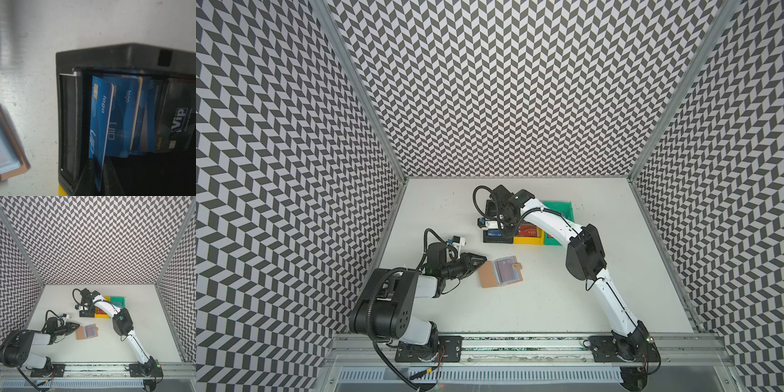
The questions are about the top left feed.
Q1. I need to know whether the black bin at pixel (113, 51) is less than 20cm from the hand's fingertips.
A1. Yes

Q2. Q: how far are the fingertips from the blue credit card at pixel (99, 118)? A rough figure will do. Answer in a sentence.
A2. The blue credit card at pixel (99, 118) is located 0.04m from the end effector's fingertips.

